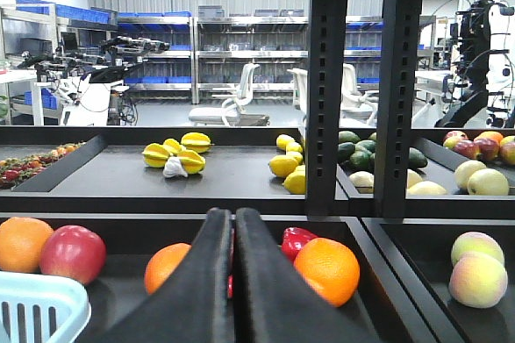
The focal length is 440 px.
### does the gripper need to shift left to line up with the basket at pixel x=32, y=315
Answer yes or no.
yes

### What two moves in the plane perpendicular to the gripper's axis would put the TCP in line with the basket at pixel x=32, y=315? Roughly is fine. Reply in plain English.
The sideways and vertical offset from the gripper's axis to the basket at pixel x=32, y=315 is 19 centimetres to the left and 25 centimetres down.

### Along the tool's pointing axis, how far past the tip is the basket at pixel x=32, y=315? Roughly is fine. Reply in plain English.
Along where the gripper points, the separation between its tips and the basket at pixel x=32, y=315 is 23 centimetres.

